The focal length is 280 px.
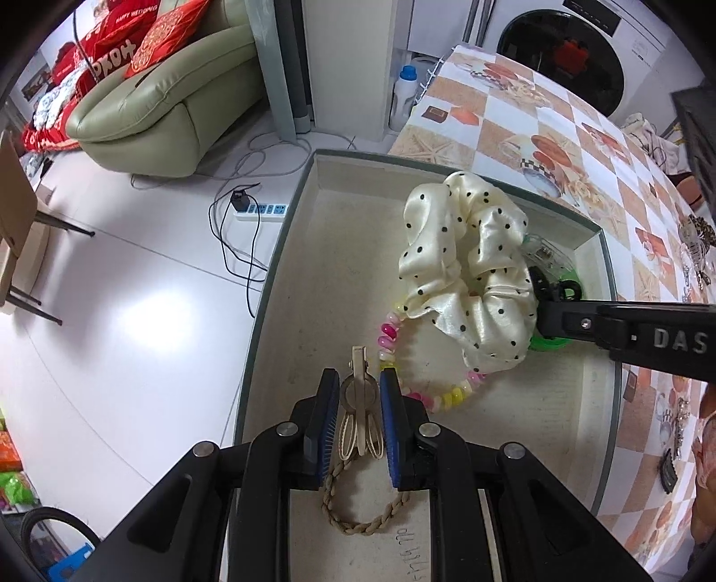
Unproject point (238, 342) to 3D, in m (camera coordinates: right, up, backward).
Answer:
(-0.348, -0.103, -0.726)

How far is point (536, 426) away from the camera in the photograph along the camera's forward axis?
0.135 metres

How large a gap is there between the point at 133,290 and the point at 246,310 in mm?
504

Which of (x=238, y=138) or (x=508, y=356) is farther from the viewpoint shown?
(x=238, y=138)

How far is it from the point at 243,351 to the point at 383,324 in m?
0.682

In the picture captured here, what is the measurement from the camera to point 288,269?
0.143 metres

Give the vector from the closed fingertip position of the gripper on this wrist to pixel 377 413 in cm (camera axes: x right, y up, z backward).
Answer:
(0.8, -1.9, 0.0)

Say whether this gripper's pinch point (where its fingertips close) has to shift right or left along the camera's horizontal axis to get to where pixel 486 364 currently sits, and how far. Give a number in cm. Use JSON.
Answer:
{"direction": "right", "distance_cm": 5.7}

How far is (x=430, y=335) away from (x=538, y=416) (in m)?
0.091

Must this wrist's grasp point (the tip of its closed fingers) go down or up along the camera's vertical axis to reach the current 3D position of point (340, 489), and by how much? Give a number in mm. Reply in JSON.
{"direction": "down", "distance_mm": 62}

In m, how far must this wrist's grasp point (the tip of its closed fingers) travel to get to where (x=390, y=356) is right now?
0.021

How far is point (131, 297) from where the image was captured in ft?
2.445

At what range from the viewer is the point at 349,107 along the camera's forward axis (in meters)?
0.800

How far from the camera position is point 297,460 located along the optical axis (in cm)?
6.6

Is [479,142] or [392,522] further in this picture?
[479,142]

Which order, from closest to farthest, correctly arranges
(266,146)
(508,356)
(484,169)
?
1. (508,356)
2. (484,169)
3. (266,146)

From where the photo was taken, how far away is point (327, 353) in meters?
0.145

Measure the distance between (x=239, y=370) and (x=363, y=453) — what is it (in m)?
0.684

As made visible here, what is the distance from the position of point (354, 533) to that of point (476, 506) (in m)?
0.112

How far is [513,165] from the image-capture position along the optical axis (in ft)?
0.650

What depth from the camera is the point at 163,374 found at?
0.690 meters

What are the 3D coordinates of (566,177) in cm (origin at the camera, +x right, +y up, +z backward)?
(20.8, 13.0, -20.1)

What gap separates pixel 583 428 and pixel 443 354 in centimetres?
12.6

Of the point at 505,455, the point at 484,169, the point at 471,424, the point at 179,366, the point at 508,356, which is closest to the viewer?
the point at 505,455

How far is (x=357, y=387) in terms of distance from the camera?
13.0 cm

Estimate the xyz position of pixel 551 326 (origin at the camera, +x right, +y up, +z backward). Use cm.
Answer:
(10.6, -1.1, -12.7)

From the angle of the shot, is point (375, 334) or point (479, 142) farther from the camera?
point (479, 142)
